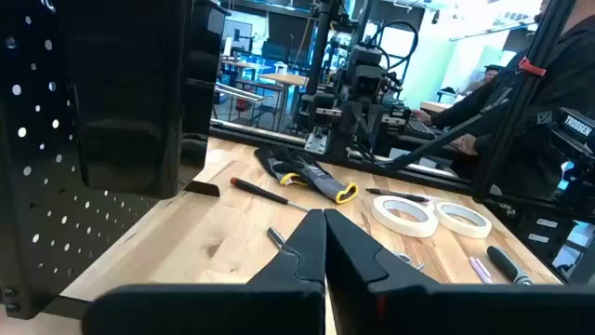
Taking the spot at pixel column 180, row 122 as the reference, the spot at pixel column 447, row 238 is farther away by 32 cm.
The estimated depth of the spot at pixel column 563, row 180 from the camera is 75 cm.
From the lens, the spot at pixel column 152, row 143 is about 19 cm away.
Along the camera's viewing axis, the spot at pixel column 35, row 140 is 19 cm out.
The camera sees the spot at pixel column 406, row 168 at a depth of 79 cm.
A string stretched from the spot at pixel column 447, row 238 to the spot at pixel column 563, row 180 would measure 49 cm.
The distance from the spot at pixel column 180, row 122 to the spot at pixel column 406, row 168 is 69 cm.
In this image, the depth of the spot at pixel column 155, row 256 is roughly 33 cm.
